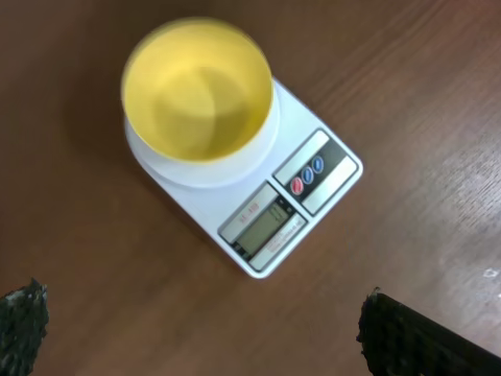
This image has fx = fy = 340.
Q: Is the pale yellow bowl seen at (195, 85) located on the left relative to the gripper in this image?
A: yep
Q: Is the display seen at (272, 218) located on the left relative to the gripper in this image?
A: nope
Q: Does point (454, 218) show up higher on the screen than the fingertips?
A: yep
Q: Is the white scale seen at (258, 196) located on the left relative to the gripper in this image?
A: nope
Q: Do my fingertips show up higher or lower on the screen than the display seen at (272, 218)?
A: lower
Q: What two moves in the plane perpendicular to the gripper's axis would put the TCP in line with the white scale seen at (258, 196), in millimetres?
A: 46 millimetres right and 75 millimetres down
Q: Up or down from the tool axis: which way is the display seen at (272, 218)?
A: down
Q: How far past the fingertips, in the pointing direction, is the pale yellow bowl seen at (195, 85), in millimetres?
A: about 256 millimetres
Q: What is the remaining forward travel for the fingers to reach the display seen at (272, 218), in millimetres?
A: about 203 millimetres
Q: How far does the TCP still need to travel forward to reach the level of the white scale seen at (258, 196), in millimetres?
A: about 212 millimetres
